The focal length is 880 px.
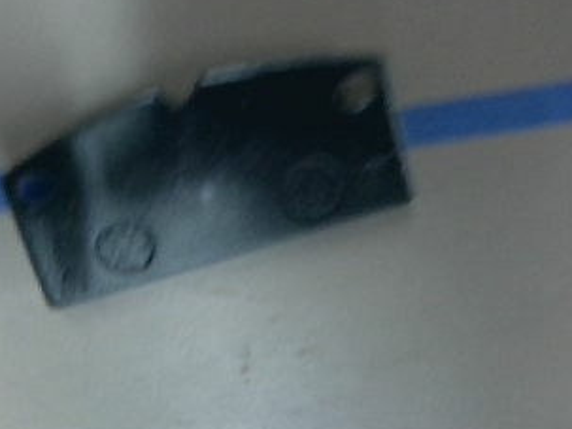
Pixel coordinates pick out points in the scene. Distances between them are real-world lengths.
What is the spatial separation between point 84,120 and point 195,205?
0.033 meters

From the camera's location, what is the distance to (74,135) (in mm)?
189

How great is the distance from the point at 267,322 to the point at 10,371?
6.6 centimetres

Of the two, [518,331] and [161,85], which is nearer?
[161,85]

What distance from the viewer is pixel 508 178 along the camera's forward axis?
0.704 feet

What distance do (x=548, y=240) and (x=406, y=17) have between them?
6.7cm

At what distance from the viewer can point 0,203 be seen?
0.203 m

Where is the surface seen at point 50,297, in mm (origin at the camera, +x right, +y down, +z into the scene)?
(-55, 19, 201)

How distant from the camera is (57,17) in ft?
0.623

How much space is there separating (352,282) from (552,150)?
57 mm

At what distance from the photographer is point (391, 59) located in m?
0.201

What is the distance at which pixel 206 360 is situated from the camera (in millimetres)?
224

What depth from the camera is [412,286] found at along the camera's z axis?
22.2 centimetres

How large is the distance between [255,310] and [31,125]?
71mm

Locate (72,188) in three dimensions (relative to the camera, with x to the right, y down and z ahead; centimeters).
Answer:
(-4.8, -0.6, 19.3)

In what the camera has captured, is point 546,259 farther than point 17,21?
Yes

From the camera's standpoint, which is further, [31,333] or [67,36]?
[31,333]

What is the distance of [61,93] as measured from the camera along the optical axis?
196 millimetres

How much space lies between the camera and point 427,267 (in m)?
0.221

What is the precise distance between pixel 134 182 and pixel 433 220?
74 mm

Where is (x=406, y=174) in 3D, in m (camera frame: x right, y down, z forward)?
(0.027, -0.009, 0.201)
